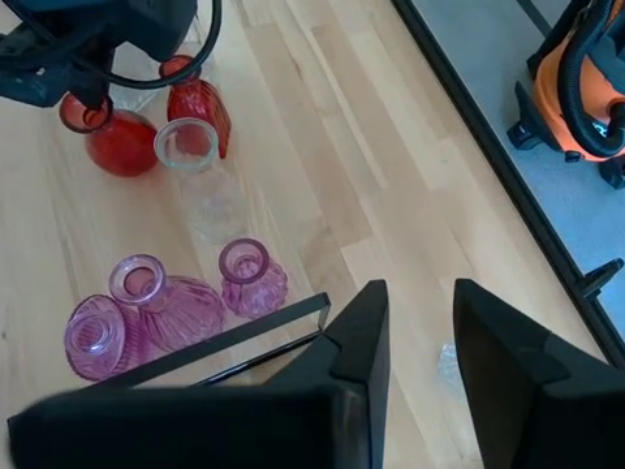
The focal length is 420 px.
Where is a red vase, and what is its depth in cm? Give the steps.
Pixel: (119, 130)
Edges: (93, 161), (121, 109)
Apparent size = √((121 - 93)² + (161 - 109)²) = 59 px
Actual size ≈ 6.0 cm
Distance from the camera = focal length × actual size / apparent size = 420 × 6.0 / 59 = 42.7 cm
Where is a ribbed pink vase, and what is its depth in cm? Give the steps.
Pixel: (180, 305)
Edges: (142, 320), (191, 279)
Apparent size = √((191 - 142)² + (320 - 279)²) = 64 px
Actual size ≈ 5.2 cm
Distance from the camera = focal length × actual size / apparent size = 420 × 5.2 / 64 = 34.1 cm
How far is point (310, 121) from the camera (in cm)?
56.4
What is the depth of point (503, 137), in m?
1.67
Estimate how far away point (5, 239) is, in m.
0.45
